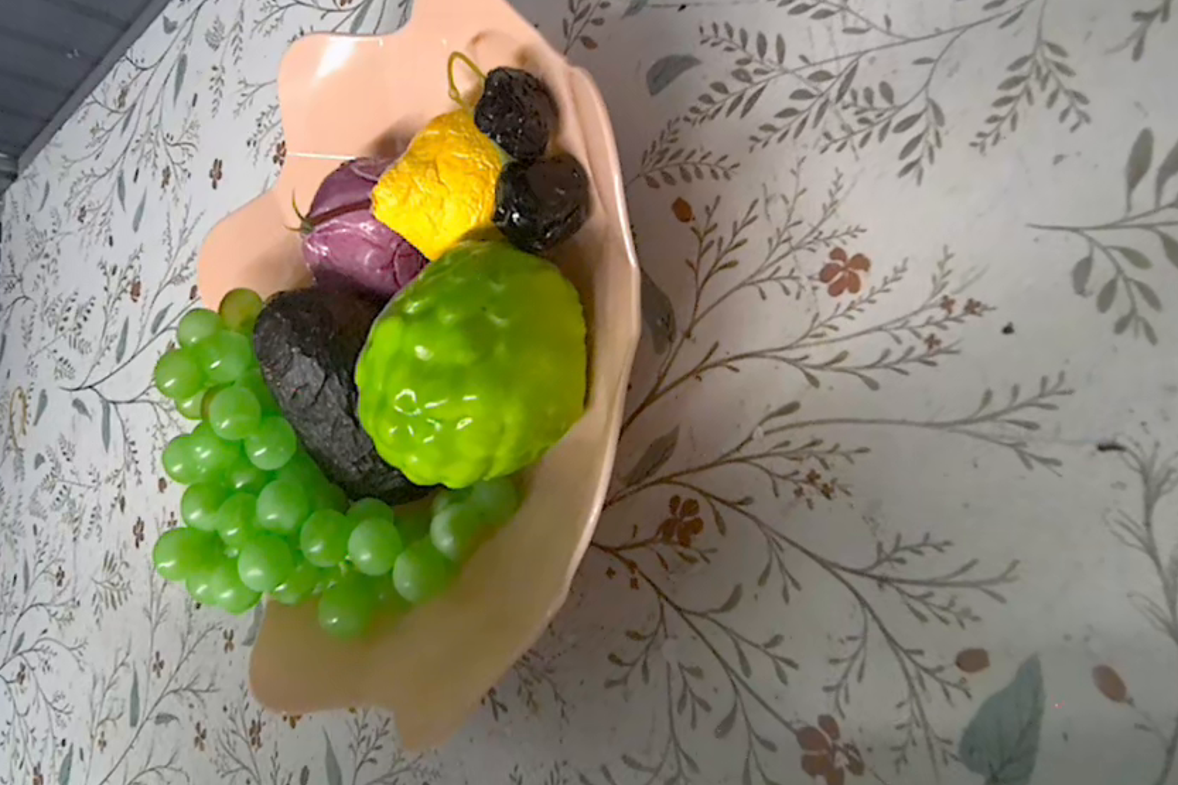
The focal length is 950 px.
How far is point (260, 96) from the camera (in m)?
0.542
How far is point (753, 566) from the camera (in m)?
0.286
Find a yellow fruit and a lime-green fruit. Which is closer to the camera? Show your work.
Yellow fruit: pixel (433, 201), depth ≈ 31.6 cm
Lime-green fruit: pixel (471, 372), depth ≈ 27.8 cm
Compare the depths: 27.8 < 31.6
Closer to the camera: lime-green fruit
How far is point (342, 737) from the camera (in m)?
0.419
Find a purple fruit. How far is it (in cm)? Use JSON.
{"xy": [358, 255], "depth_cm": 35.1}
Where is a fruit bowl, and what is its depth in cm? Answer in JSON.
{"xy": [358, 84], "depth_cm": 38.1}
